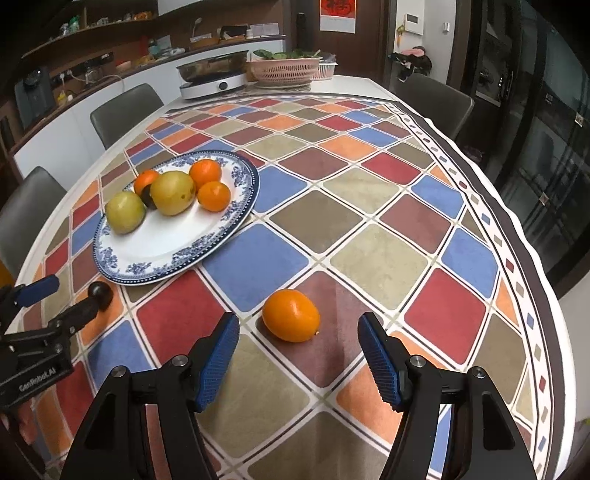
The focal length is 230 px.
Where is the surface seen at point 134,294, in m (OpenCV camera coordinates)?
(-0.148, 0.036, 0.164)

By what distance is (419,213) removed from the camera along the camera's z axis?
0.221 m

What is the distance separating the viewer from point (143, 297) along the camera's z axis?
0.535 feet

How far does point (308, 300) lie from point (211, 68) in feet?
2.473

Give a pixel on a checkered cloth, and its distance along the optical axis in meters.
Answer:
(368,258), 0.185 meters

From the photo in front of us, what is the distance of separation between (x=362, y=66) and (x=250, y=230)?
2.376m

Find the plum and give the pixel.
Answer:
(100, 293)

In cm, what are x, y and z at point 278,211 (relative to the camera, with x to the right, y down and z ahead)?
(-2.0, -4.2, 22.0)

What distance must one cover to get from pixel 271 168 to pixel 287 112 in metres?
0.237

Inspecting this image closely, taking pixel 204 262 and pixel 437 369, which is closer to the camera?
pixel 437 369

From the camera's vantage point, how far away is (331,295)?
166 mm

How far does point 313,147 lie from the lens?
30.4 centimetres

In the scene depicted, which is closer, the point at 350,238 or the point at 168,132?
the point at 350,238

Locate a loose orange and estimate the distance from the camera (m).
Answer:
[291, 316], 0.131 m

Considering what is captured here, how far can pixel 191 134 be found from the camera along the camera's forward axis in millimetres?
374

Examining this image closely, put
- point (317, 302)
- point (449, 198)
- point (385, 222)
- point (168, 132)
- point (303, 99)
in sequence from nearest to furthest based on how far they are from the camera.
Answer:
point (317, 302)
point (385, 222)
point (449, 198)
point (168, 132)
point (303, 99)

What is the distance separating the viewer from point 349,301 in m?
0.162

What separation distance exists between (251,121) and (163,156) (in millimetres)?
181

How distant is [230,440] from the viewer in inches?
4.03

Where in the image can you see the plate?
[221,236]

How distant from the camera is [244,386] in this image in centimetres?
12.6
